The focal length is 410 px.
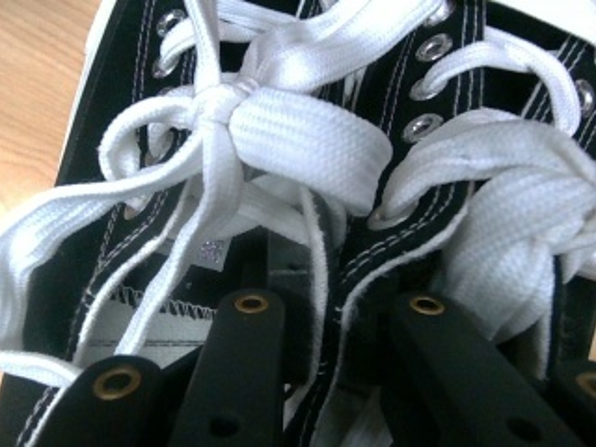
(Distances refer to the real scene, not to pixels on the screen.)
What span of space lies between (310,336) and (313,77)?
0.056 metres

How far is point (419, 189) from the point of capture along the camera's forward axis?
0.086 metres

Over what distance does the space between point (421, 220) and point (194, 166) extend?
0.160ft

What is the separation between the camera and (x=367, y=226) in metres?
0.090

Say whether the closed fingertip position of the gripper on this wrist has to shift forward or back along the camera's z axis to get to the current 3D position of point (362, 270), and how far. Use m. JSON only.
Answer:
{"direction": "back", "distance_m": 0.028}

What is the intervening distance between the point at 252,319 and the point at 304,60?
5.7 centimetres

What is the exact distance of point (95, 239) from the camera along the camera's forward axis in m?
0.096

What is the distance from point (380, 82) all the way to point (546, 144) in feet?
0.137

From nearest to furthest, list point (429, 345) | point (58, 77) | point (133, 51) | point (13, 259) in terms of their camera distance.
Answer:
point (429, 345) → point (13, 259) → point (133, 51) → point (58, 77)

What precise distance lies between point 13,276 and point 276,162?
2.52 inches

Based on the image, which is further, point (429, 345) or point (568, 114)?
point (568, 114)

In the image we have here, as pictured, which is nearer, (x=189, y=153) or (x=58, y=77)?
(x=189, y=153)

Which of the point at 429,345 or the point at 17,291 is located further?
the point at 17,291

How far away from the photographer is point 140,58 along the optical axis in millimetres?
107

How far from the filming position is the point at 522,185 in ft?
0.258

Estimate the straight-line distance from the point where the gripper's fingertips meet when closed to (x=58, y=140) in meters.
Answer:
0.123

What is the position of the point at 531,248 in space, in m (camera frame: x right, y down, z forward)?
(0.044, 0.005, 0.078)

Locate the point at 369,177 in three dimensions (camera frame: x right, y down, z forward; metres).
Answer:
(0.014, -0.009, 0.083)

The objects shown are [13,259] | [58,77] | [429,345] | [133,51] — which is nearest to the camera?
[429,345]

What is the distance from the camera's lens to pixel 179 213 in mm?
92

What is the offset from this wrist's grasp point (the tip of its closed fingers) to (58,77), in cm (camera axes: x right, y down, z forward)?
(-10.7, -7.1, 5.8)

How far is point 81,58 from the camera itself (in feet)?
0.564

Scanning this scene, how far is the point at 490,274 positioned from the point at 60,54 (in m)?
0.190

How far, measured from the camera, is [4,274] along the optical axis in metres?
0.085

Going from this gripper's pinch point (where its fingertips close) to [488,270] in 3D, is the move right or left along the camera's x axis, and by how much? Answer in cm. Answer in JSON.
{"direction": "right", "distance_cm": 3.5}

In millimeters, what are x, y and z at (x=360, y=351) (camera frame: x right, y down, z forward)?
(13, 26, 83)

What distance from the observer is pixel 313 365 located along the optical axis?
0.083 metres
